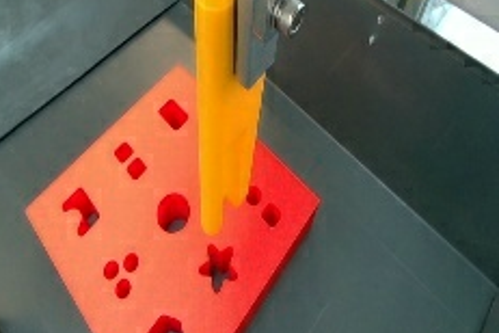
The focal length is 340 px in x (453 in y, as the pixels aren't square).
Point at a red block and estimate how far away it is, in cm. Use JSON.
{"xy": [122, 230], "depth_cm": 35.0}
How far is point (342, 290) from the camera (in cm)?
36.5
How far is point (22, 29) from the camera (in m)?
0.470
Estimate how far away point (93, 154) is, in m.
0.394
